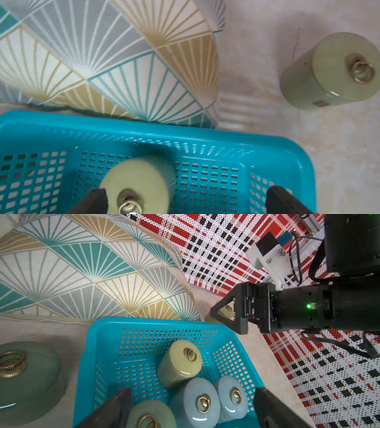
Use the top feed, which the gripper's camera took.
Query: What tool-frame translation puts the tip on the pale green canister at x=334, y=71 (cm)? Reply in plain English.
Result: Using the gripper's own axes, the move from the fingertips to the pale green canister at x=334, y=71 is 17.4 centimeters to the right, 2.9 centimeters up and 13.4 centimeters forward.
